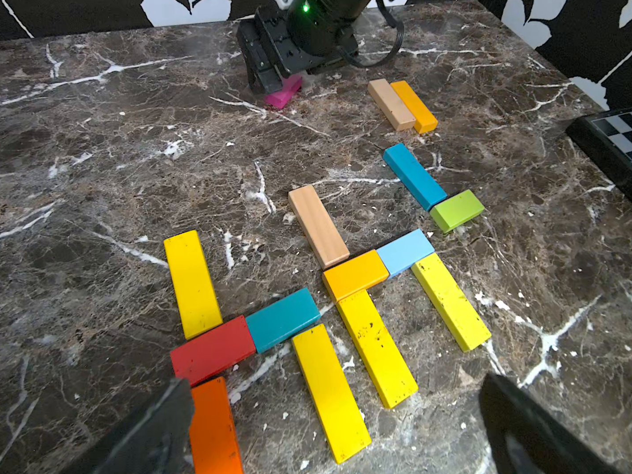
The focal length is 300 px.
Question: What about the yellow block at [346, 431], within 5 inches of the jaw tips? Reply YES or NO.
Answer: NO

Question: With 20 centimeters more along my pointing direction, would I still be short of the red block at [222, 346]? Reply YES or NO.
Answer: NO

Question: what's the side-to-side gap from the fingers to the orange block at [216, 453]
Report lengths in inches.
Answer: 3.2 inches left

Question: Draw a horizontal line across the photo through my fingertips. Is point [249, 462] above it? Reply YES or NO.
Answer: NO

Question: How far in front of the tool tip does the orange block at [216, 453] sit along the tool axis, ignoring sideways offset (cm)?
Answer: 5.4 centimeters

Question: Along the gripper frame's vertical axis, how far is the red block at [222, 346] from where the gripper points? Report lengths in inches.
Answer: 4.2 inches down

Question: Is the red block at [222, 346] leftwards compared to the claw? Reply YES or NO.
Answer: YES

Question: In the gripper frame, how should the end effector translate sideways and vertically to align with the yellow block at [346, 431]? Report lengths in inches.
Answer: 0.4 inches right and 5.8 inches down

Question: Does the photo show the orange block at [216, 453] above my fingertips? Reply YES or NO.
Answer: NO

